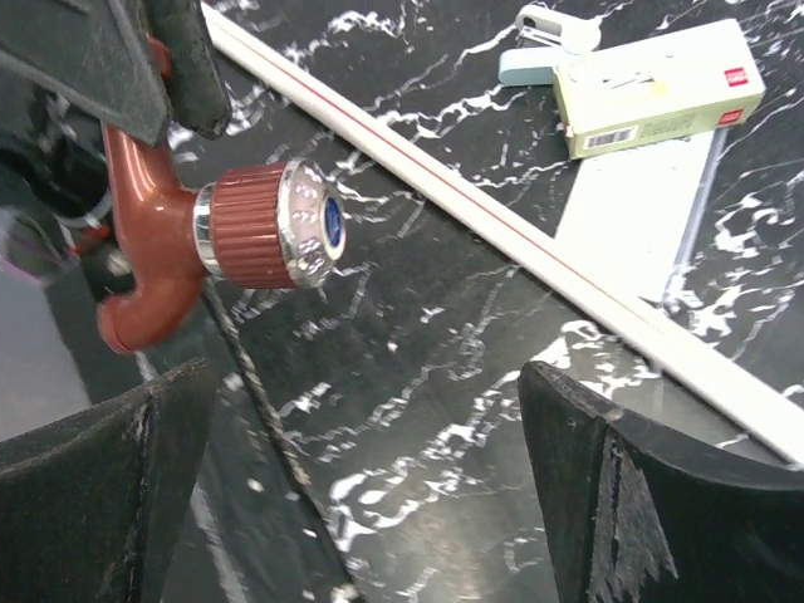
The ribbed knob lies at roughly 15 cm from the camera.
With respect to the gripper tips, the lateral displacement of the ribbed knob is 2 cm left.
